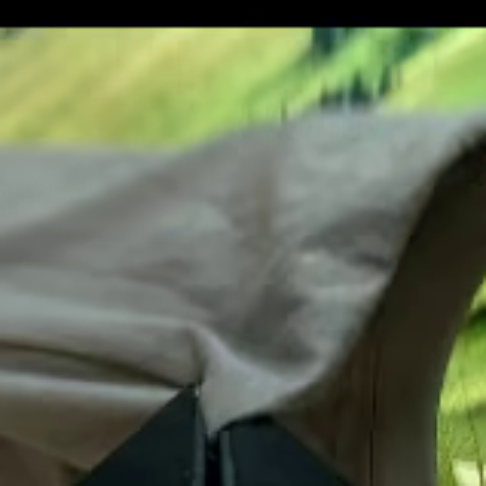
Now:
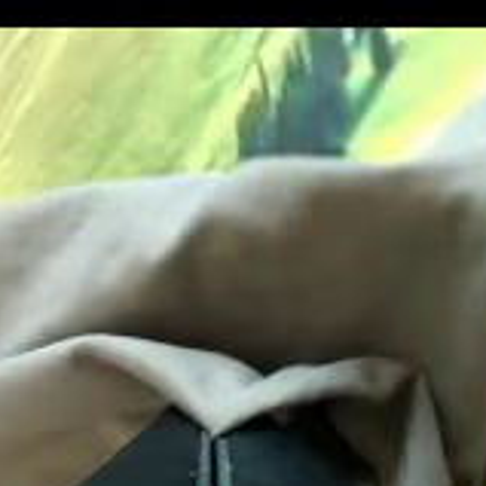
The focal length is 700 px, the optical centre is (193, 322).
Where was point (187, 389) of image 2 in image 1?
moved
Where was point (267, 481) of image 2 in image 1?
on the gripper
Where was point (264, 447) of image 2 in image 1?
on the gripper
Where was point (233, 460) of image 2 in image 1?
on the gripper
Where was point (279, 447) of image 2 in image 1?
on the gripper
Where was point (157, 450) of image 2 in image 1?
on the gripper
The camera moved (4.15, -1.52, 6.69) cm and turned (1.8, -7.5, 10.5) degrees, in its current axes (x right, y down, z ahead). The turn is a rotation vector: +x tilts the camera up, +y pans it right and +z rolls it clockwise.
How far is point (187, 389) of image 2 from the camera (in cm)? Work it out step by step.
Same point in image 1: it moved, so can't triangulate
Estimated depth: about 13.7 cm
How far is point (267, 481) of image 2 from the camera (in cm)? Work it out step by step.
Same point in image 1: it moves with the camera, so can't triangulate
Estimated depth: about 11.5 cm
